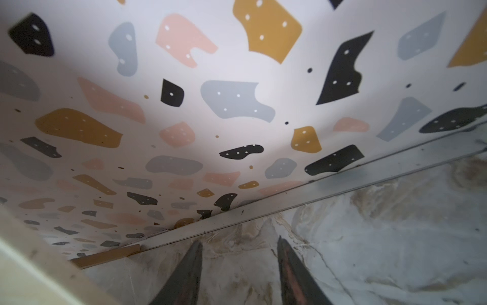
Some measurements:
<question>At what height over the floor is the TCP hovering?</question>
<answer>roughly 0.100 m</answer>
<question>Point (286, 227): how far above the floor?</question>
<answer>roughly 0.000 m</answer>
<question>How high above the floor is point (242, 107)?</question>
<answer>roughly 0.115 m</answer>
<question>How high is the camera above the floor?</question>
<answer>roughly 0.188 m</answer>
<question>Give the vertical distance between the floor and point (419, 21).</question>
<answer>roughly 0.102 m</answer>
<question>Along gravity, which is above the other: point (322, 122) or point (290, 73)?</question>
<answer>point (290, 73)</answer>
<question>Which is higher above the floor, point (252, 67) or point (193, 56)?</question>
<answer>point (193, 56)</answer>
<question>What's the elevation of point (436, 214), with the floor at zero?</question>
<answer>roughly 0.000 m</answer>
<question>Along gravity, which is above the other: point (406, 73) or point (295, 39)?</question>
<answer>point (295, 39)</answer>
